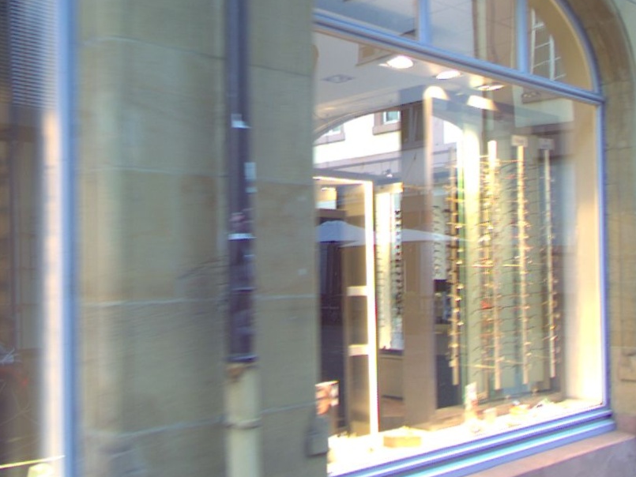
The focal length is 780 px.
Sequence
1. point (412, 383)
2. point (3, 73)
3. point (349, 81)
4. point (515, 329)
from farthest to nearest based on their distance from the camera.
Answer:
point (412, 383)
point (349, 81)
point (515, 329)
point (3, 73)

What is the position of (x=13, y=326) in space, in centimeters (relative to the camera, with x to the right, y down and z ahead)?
(-111, 31, 272)

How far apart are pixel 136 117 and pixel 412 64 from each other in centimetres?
238

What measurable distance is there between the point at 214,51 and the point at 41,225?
92cm

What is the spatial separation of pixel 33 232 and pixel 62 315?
1.08 feet

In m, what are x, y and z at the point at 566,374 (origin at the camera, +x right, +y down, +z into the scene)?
(1.71, 0.93, 5.93)

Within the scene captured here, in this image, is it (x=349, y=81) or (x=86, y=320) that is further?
(x=349, y=81)

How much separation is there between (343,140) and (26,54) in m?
23.2

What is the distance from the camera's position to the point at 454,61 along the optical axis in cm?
451

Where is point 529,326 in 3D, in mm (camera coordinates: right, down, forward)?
(1475, 610, 5965)

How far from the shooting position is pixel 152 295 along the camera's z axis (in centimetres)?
267

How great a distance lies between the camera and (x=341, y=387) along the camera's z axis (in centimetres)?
977

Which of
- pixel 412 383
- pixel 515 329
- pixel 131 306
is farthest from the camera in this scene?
pixel 412 383

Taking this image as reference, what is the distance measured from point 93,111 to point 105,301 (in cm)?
64

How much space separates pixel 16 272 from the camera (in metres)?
2.77

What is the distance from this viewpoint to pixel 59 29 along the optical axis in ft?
8.87

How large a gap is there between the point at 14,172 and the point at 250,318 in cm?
104

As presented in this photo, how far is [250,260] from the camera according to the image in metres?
3.05

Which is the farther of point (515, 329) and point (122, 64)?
point (515, 329)

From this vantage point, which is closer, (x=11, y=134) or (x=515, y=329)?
(x=11, y=134)

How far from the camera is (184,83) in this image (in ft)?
9.29

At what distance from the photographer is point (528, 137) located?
5.58m

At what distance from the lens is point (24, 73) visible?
2.82 m
